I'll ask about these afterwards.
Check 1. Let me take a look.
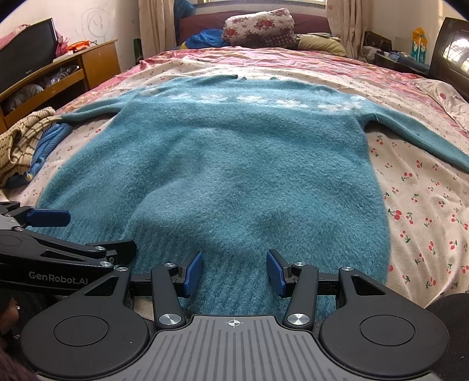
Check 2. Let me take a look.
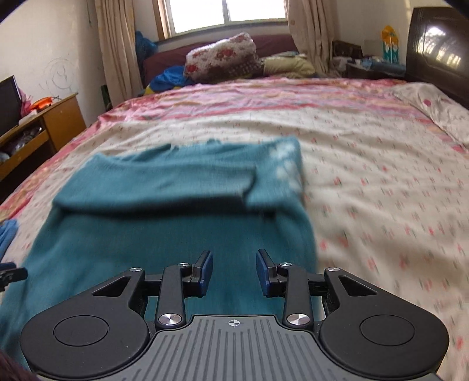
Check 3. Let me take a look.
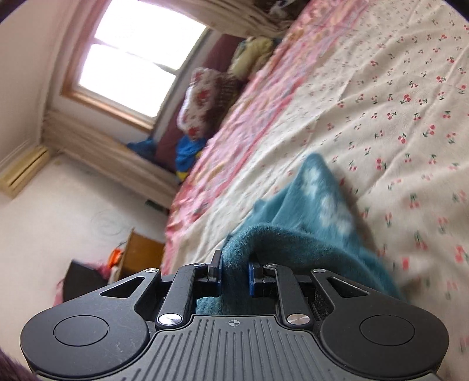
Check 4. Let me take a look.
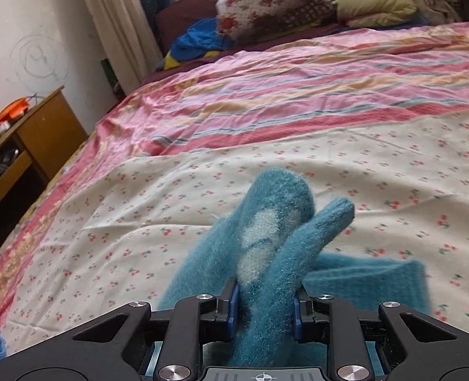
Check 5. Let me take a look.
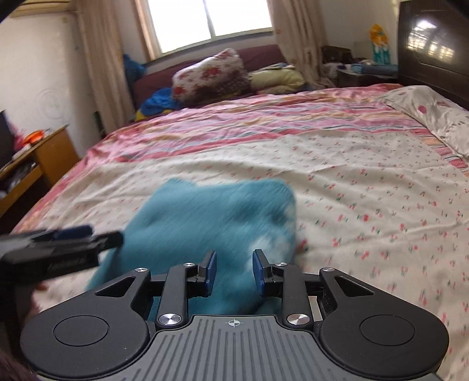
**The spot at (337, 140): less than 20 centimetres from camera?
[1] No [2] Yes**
1

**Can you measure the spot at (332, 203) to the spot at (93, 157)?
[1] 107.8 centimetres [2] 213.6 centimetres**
1

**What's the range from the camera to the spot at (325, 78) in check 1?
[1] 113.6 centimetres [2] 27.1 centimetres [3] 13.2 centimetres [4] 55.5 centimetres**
4

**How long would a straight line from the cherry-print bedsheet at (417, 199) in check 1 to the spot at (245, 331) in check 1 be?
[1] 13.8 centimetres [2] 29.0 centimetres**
2

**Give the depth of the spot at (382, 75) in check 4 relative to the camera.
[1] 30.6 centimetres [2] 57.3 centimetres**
2

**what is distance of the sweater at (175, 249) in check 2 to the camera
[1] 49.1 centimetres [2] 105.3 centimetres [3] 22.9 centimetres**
3

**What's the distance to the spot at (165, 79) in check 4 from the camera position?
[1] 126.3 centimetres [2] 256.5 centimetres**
1

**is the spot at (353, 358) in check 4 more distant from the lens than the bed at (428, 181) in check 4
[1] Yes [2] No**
2

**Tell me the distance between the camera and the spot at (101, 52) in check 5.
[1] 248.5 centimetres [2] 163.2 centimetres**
2

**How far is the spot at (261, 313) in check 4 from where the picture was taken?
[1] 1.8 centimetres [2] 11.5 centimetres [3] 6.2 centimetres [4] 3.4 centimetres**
2

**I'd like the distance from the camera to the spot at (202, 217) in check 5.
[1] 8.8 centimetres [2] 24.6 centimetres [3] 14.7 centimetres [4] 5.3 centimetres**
2

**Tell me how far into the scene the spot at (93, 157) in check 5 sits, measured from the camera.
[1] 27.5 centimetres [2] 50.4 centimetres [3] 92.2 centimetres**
3

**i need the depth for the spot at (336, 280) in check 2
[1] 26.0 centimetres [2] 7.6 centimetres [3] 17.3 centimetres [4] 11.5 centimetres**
2

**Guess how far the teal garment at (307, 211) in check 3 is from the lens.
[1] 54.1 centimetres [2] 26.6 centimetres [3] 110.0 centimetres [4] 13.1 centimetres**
2

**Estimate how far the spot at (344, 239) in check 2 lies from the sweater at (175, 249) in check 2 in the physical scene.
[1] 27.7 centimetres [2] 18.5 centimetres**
2

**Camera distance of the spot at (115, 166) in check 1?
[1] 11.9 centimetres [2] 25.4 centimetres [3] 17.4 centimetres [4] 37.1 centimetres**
2

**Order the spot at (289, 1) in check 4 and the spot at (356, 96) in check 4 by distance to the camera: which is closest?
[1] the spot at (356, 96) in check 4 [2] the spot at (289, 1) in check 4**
1

